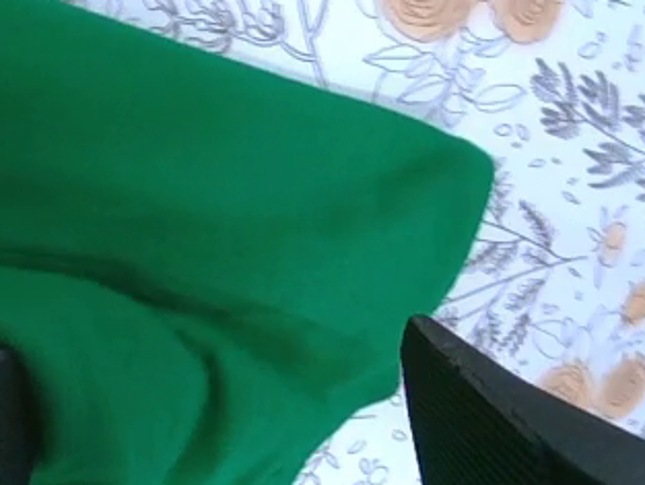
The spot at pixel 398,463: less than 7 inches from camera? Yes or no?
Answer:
No.
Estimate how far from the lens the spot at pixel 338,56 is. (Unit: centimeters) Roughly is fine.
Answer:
It's about 22 centimeters away.
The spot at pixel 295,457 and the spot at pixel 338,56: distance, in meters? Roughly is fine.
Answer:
I get 0.12 meters.
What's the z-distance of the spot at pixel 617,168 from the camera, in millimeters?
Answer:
Somewhere near 302 millimeters.
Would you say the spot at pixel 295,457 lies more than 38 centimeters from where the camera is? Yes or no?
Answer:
No.
